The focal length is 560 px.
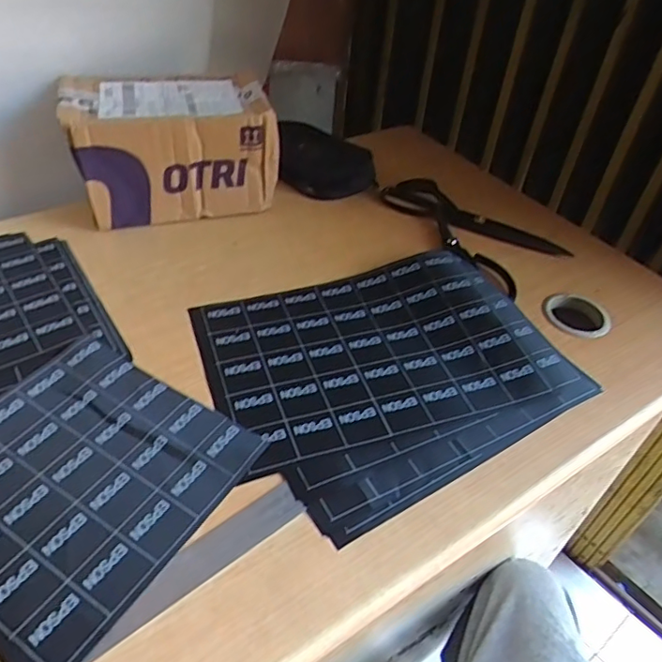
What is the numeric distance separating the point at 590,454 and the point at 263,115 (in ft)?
1.535

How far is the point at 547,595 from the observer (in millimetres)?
639

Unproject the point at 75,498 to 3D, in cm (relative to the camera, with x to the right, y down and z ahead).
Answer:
(-18.5, 12.1, 40.6)

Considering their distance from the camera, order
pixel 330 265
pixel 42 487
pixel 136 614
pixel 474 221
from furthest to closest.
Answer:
pixel 474 221
pixel 330 265
pixel 42 487
pixel 136 614

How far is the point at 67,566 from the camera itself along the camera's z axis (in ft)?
1.219

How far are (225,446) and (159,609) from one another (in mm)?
126

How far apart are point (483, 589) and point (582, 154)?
681 mm

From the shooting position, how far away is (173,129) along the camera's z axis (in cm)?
59.8

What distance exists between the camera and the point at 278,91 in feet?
3.781

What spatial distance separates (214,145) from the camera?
0.627m

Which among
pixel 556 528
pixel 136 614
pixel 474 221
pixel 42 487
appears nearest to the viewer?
pixel 136 614

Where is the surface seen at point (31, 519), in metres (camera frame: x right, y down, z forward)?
(-0.210, 0.133, 0.393)

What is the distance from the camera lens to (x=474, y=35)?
920 mm

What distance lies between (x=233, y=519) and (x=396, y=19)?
97.2 cm

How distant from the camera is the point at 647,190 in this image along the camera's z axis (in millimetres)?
872

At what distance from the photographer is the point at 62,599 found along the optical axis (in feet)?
1.168

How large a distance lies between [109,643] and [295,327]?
30.4 centimetres

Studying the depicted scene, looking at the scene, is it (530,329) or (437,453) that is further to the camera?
(530,329)

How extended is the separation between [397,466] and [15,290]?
41.3 cm

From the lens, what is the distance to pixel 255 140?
63.3 centimetres

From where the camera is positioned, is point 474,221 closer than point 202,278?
No

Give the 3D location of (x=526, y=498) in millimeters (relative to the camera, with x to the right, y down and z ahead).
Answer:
(147, 126, 422)

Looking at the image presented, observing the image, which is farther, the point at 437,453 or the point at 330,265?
the point at 330,265
